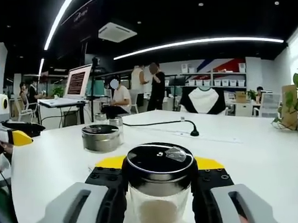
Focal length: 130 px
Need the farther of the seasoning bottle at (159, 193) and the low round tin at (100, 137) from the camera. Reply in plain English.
Comparing the seasoning bottle at (159, 193) with the low round tin at (100, 137), the object at greater depth is the low round tin.

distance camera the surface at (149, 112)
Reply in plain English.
The surface at (149, 112) lies at roughly 1081 mm from the camera.

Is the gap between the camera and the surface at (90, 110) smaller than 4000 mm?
yes

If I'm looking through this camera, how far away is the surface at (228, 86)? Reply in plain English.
The distance between the lens and the surface at (228, 86) is 3834 mm.

